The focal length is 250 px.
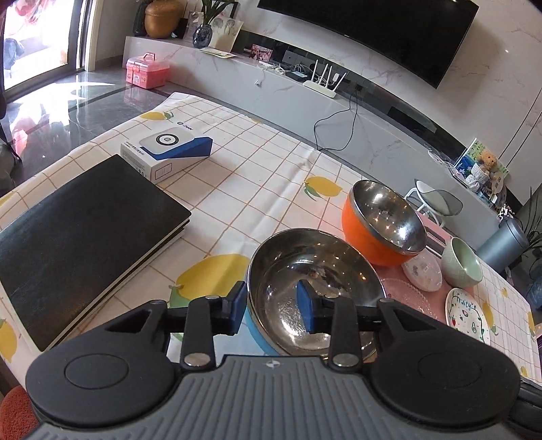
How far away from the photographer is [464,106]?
1.10 m

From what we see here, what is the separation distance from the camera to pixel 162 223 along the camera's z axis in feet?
0.76

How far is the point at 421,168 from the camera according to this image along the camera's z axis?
1257mm

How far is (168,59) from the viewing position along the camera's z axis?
1.39 meters

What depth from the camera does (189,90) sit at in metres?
1.46

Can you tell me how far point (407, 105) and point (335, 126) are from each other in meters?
0.53

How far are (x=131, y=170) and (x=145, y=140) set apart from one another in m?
0.07

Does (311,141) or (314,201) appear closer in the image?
(314,201)

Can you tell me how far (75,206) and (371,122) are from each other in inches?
54.83

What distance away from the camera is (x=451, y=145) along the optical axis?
1.32 metres

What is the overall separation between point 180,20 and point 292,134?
132.8 centimetres

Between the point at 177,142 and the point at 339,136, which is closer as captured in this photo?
the point at 177,142

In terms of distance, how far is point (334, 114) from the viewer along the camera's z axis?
1.29 metres

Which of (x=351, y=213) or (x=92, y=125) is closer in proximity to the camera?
(x=351, y=213)

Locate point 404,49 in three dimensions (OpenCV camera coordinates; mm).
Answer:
(741, -984, 1009)

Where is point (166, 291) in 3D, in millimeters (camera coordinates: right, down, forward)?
(-97, 60, 213)

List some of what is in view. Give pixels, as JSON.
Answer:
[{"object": "blue outer shell", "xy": [315, 287]}]

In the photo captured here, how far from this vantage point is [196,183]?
0.32m
